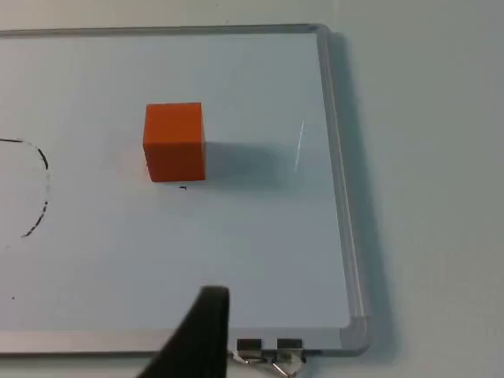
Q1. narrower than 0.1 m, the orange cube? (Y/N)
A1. Y.

